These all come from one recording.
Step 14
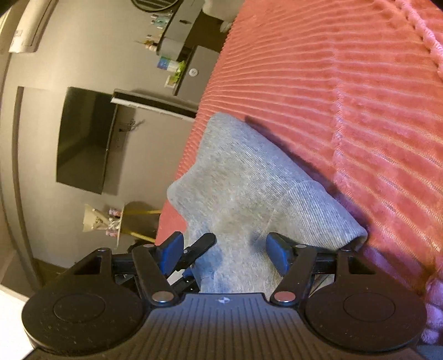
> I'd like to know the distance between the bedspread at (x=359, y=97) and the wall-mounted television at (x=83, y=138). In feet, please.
That's roughly 6.8 feet.
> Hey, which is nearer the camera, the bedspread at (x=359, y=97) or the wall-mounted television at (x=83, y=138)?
Pretty sure it's the bedspread.
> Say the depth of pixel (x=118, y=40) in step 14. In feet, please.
Looks like 4.1 feet.
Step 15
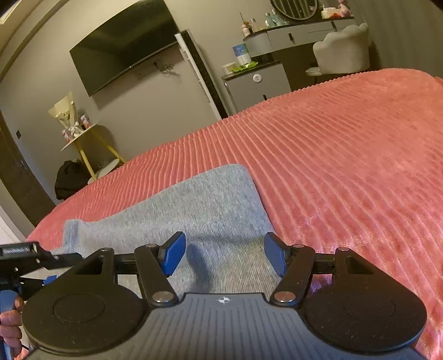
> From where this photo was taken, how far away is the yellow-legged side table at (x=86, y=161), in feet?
4.8 feet from the camera.
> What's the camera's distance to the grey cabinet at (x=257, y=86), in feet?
The depth is 4.1 feet.
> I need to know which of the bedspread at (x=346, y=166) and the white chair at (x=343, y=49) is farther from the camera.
My answer is the white chair.
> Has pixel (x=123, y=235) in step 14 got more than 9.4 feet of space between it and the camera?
No.
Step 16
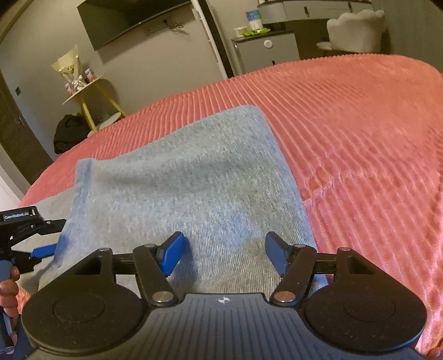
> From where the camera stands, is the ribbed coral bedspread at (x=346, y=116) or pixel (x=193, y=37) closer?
The ribbed coral bedspread at (x=346, y=116), it seems.
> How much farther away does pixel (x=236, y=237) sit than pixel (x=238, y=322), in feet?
It's 0.3 feet farther away.
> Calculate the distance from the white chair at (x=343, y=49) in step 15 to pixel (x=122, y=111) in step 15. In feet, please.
About 6.1 feet.
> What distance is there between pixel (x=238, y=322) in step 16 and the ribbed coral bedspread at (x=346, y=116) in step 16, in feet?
It's about 1.0 feet.
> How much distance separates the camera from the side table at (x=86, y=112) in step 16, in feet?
It's about 4.5 feet away.
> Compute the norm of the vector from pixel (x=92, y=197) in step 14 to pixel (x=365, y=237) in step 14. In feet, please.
7.8 feet or so.
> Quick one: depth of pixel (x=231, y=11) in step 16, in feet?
Looks like 3.9 feet.
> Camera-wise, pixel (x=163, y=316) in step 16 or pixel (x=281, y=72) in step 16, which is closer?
The nearer one is pixel (x=163, y=316) in step 16.
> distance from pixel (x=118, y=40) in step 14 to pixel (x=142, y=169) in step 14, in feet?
Around 4.2 feet.
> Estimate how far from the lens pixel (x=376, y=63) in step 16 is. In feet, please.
Depth: 1.2 feet.
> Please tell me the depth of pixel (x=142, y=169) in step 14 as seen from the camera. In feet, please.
That's 6.5 feet.
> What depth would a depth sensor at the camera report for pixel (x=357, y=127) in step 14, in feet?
0.4 feet.
